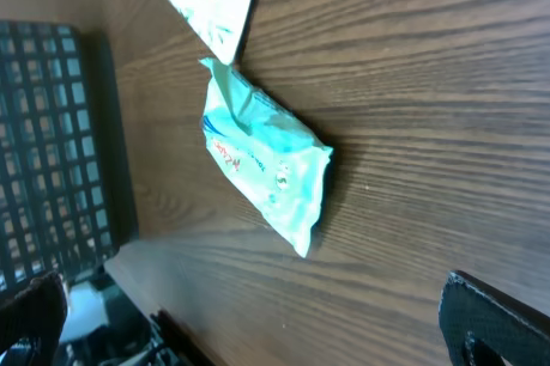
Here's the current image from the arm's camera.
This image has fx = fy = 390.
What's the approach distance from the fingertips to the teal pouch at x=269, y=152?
Roughly 5.2 inches ahead of the tips.
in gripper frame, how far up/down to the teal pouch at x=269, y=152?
It's 1.0 inches down in the gripper's frame.
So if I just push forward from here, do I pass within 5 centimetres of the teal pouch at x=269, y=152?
yes
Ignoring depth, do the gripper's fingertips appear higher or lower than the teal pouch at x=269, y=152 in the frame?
In the frame, the gripper's fingertips appear lower than the teal pouch at x=269, y=152.
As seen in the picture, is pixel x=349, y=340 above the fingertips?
No.
